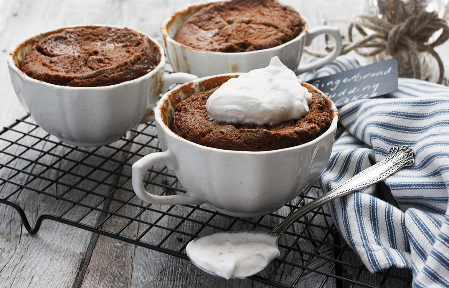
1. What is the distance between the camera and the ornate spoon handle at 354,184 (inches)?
Around 16.4 in.
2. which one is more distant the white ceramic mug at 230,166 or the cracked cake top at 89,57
The cracked cake top is the farther one.
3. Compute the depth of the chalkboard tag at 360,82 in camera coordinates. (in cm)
Somewhere near 51.4 cm.
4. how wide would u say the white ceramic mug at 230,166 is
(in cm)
Around 9.9 cm across.
